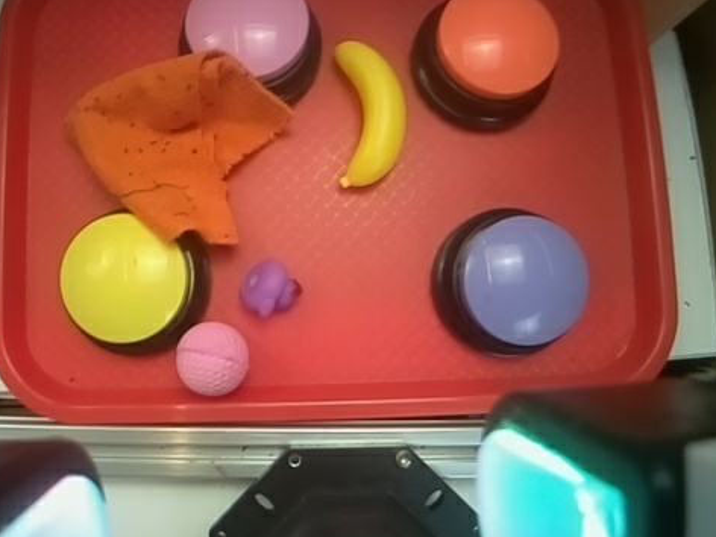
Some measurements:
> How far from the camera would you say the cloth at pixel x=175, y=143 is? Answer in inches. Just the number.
10.9
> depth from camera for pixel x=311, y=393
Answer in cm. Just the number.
28.1
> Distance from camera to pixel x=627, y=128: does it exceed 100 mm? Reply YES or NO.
YES
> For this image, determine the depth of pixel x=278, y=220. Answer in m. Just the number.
0.294
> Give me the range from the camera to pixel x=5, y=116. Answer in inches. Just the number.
10.8
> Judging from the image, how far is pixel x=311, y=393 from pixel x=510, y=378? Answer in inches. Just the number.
4.6
